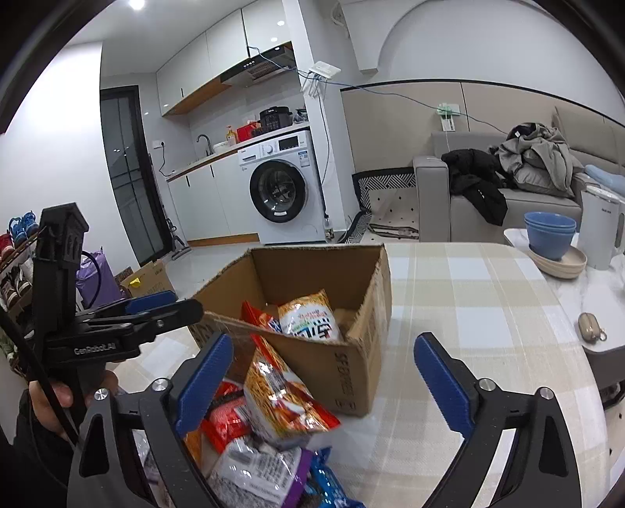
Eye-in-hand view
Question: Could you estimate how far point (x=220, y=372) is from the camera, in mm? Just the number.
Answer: 91

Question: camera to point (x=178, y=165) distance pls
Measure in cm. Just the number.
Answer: 248.4

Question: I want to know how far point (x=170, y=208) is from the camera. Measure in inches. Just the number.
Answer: 100.1

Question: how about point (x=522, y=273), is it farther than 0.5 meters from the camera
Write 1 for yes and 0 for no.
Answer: 0

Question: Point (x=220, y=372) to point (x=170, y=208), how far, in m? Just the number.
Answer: 3.222

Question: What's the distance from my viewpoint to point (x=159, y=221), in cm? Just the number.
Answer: 243.5

